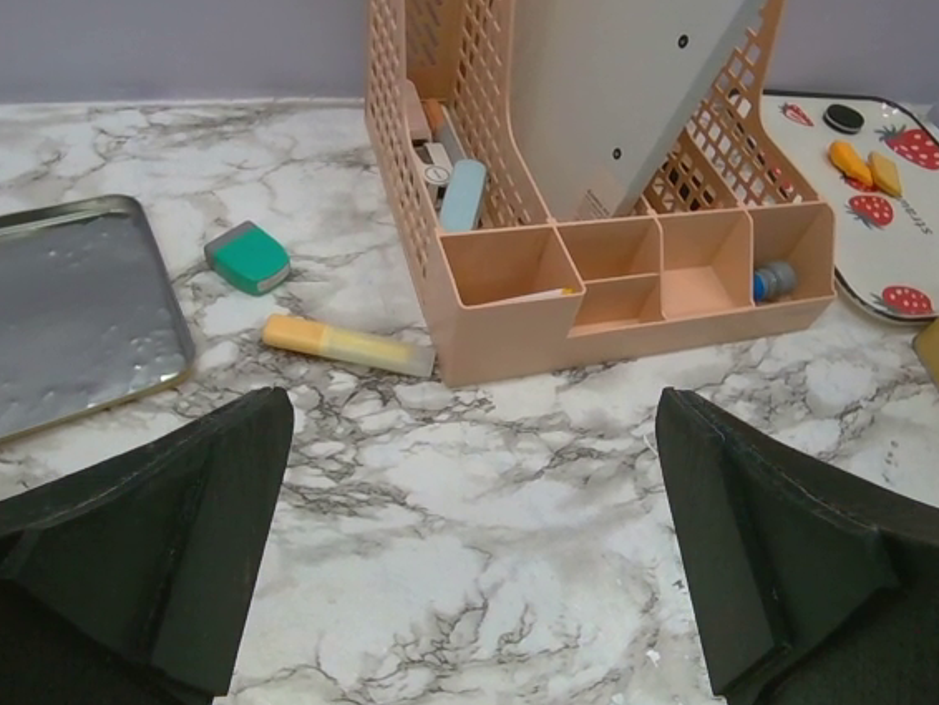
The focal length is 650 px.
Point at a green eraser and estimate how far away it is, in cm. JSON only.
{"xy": [248, 259], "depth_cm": 47.3}
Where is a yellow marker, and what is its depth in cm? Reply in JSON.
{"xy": [347, 344], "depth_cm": 44.5}
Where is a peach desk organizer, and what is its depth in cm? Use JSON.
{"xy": [629, 274], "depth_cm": 51.0}
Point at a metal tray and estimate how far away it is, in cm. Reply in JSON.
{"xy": [65, 316], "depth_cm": 43.6}
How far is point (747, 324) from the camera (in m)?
0.516
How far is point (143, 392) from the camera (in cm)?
41.1
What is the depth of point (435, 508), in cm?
40.1
